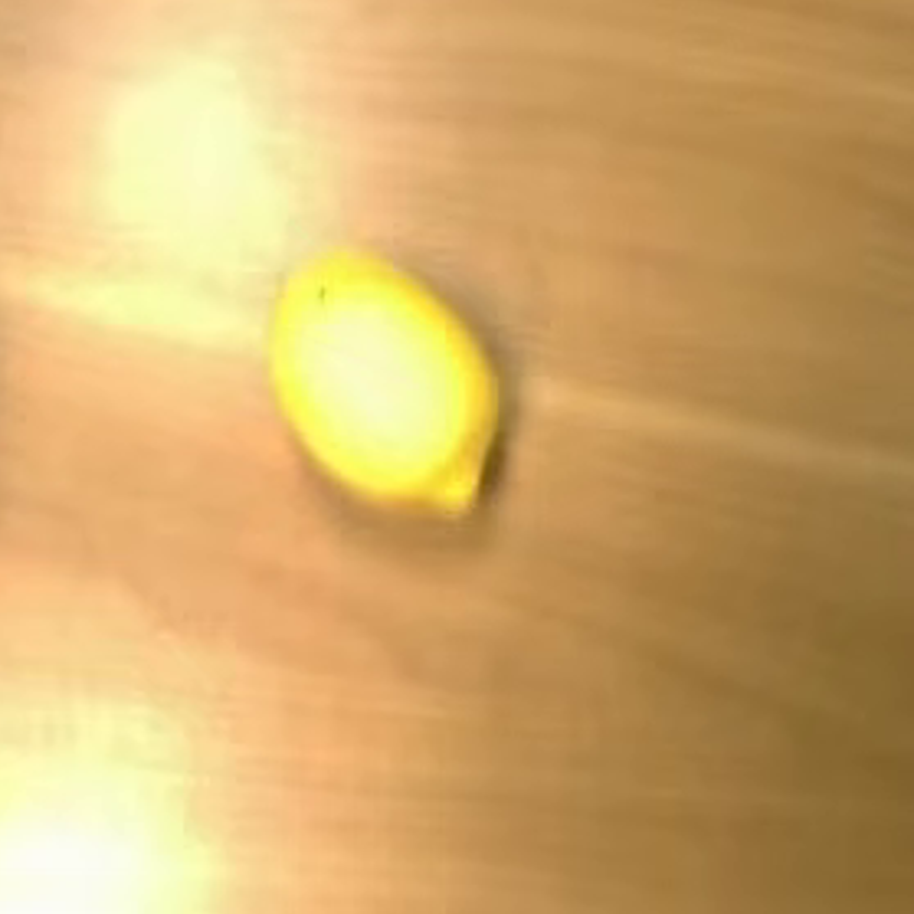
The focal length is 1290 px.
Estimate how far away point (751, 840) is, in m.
0.324
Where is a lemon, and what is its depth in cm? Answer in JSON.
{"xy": [378, 388], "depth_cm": 29.6}
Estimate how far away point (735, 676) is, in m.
0.331
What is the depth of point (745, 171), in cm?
35.5
